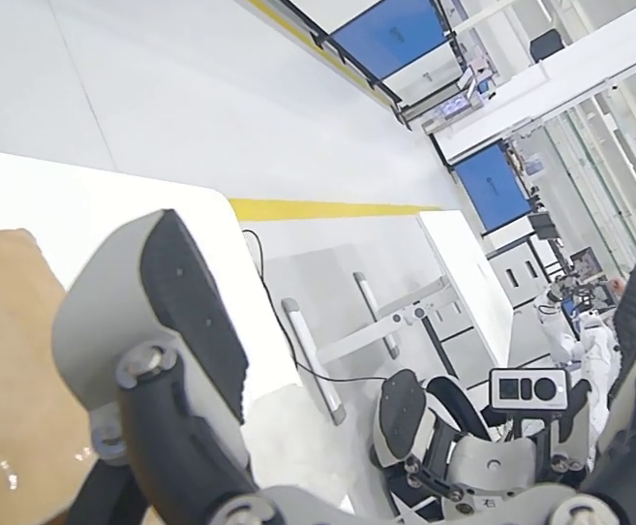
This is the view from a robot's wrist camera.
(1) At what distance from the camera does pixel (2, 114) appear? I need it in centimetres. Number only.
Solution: 120.1
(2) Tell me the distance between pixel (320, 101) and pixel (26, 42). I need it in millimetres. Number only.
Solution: 2316
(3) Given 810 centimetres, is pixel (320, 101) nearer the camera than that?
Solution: Yes.
